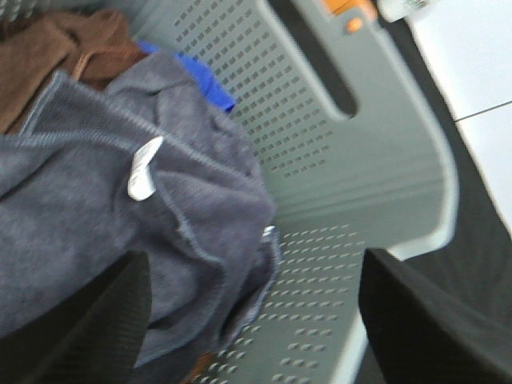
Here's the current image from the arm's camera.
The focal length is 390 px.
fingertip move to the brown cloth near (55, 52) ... 5 inches left / 2 inches up / 6 inches forward
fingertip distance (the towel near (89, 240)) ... 6 inches
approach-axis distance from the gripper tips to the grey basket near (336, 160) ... 8 inches
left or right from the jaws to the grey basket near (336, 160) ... right
